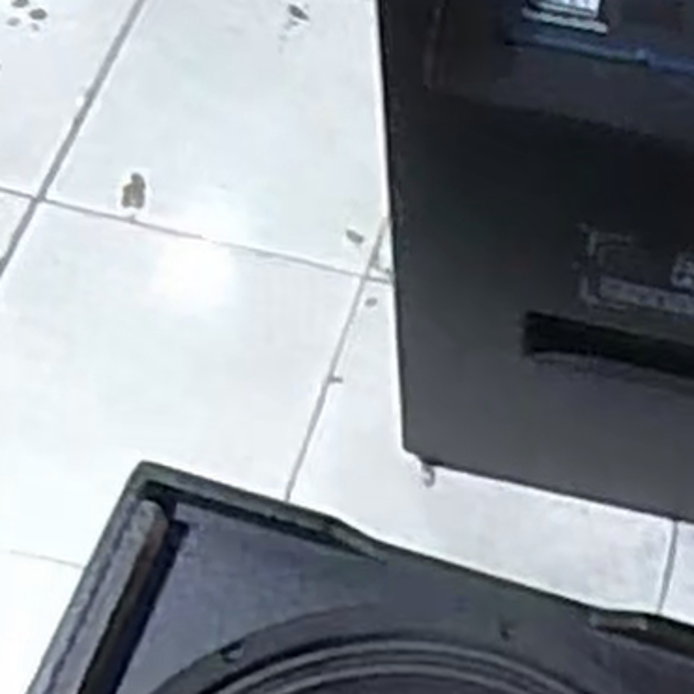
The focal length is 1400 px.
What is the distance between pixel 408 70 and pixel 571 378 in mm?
437

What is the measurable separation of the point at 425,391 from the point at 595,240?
15.25 inches

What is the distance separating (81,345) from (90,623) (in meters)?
0.699

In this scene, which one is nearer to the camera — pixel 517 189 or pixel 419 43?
pixel 419 43

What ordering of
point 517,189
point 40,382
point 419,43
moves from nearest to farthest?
point 419,43
point 517,189
point 40,382

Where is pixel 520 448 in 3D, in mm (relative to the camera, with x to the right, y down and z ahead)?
(176, 101, 1416)

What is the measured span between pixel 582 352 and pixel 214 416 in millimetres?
481

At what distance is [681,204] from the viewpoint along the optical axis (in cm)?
95.5

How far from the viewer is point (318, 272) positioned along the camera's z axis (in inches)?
63.63

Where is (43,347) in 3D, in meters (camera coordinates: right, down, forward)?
(-0.325, -0.002, 1.565)

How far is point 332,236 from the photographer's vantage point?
1.629 metres

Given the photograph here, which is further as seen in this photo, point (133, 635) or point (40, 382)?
point (40, 382)

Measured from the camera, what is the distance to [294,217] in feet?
5.418

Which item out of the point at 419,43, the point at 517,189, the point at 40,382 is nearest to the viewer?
the point at 419,43

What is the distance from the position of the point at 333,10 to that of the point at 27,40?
15.29 inches

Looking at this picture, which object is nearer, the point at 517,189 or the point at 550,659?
the point at 550,659

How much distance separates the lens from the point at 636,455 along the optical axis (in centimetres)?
136.1

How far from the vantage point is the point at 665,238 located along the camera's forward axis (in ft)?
3.244

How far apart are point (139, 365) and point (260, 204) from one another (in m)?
0.249

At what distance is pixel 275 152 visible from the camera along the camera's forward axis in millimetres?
1714

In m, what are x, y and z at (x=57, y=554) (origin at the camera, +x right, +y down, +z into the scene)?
(-0.295, 0.211, 1.501)

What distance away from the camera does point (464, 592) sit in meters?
0.909

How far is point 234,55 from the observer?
1.779m
